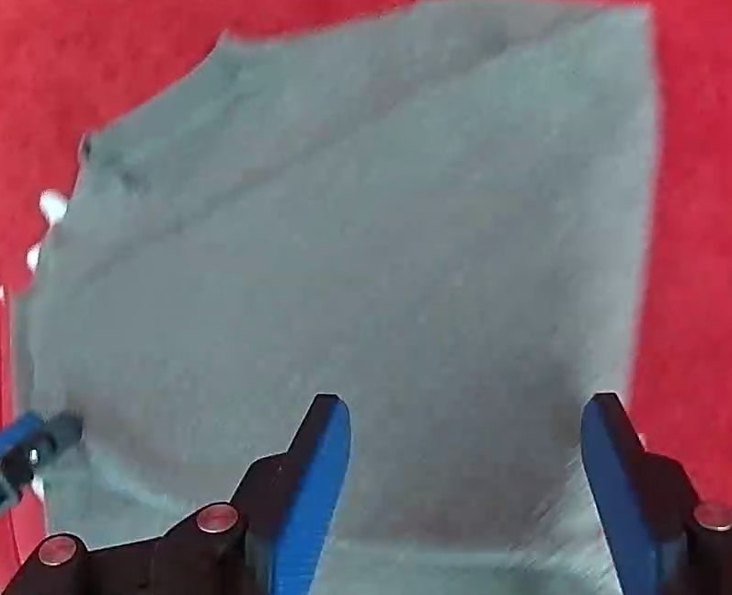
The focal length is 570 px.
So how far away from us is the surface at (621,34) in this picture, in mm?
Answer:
165mm
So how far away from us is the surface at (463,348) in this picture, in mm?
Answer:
185mm
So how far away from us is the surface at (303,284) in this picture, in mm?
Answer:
230mm
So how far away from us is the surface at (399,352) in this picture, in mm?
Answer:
199mm
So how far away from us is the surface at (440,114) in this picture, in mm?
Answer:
201mm
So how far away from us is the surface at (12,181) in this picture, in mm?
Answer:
370mm
